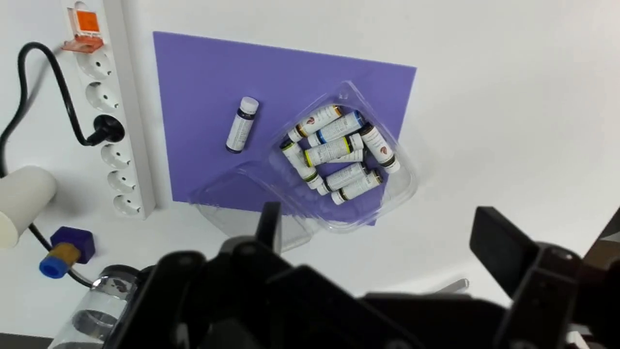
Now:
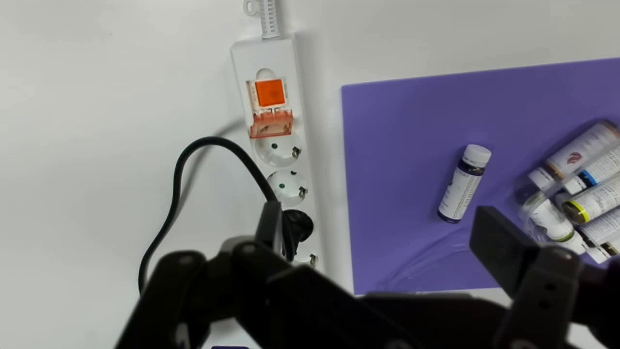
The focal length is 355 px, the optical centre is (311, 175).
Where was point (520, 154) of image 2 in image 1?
[285, 113]
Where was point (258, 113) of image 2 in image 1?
[80, 35]
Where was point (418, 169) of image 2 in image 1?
[214, 108]
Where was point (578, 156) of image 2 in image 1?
[312, 119]
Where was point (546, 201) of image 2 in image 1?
[297, 149]
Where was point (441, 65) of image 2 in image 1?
[224, 33]
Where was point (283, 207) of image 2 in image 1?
[102, 113]
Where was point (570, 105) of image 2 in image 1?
[315, 84]
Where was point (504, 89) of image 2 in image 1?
[270, 62]
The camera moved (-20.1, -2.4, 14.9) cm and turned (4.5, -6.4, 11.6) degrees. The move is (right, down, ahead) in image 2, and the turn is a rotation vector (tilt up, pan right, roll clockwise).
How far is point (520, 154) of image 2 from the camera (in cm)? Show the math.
In image 1: (285, 113)
Lens distortion: small
With the camera's turn undone = (285, 113) rotated by (-4.5, 6.4, -11.6) degrees = (316, 144)
Parallax in x = 316 - 520 = -204 px
Pixels from centre = 316 - 311 = 5 px
Depth = (focal length × move right - pixels from centre × move ahead) / parallax = (355 × (-20.1) - 5 × 14.9) / (-204) = (-7135.5 - 74.5) / (-204) = -7210 / (-204) = 35.3 cm
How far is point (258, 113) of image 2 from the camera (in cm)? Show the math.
In image 1: (80, 35)
Lens distortion: small
With the camera's turn undone = (80, 35) rotated by (-4.5, 6.4, -11.6) degrees = (119, 115)
Parallax in x = 119 - 258 = -139 px
Pixels from centre = 119 - 311 = -192 px
Depth = (focal length × move right - pixels from centre × move ahead) / parallax = (355 × (-20.1) - (-192) × 14.9) / (-139) = (-7135.5 - (-2860.8)) / (-139) = -4274.7 / (-139) = 30.8 cm
